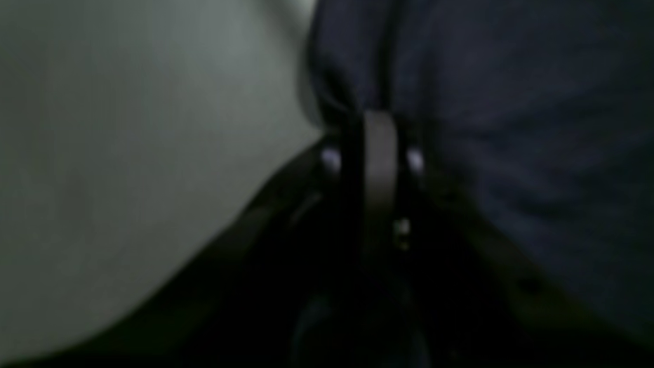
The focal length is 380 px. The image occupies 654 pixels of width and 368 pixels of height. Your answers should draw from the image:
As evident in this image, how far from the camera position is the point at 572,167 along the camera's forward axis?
0.401 ft

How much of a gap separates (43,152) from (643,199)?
0.659ft

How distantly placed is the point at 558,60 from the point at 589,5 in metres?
0.026

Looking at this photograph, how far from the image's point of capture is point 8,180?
0.130 meters

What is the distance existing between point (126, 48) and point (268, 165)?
0.205 feet

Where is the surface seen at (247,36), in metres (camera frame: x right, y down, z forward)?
(-0.027, -0.050, 0.131)

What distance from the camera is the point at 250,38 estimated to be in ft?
0.428

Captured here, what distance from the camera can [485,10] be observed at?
12.7 centimetres

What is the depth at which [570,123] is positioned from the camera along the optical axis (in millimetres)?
124

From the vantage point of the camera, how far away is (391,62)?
4.77 inches

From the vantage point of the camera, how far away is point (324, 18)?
0.412ft

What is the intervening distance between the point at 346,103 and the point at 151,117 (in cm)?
6.5

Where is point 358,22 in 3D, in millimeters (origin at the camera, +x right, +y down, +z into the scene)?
(11, -53, 122)

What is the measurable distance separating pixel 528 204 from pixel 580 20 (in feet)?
0.236

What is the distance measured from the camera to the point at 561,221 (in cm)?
12.0

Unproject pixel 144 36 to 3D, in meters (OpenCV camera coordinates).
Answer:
(-0.061, -0.050, 0.132)

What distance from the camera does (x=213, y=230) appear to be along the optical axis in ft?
0.412

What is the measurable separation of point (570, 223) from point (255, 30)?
4.90 inches
